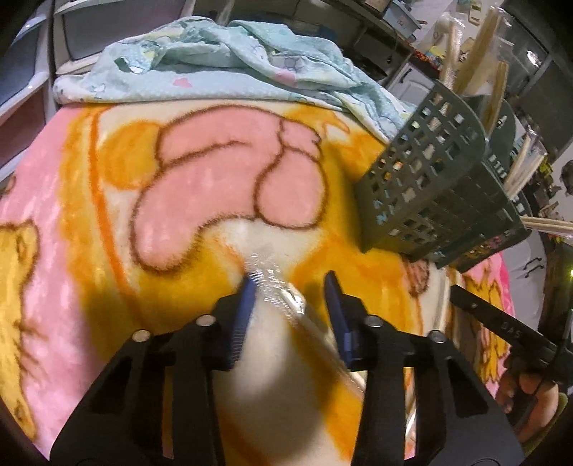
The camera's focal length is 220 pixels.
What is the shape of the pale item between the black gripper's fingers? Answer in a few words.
long and thin
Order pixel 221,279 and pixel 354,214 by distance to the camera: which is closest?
pixel 221,279
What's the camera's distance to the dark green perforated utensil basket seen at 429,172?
10.9 centimetres
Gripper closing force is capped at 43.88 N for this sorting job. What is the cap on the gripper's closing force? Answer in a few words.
43.88 N
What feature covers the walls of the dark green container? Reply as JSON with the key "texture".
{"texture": "rows of small holes"}
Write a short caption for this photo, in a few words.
Gripper holding a stick over a colourful cloth
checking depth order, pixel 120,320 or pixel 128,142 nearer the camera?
pixel 120,320
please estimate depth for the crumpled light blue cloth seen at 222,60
19.8 centimetres
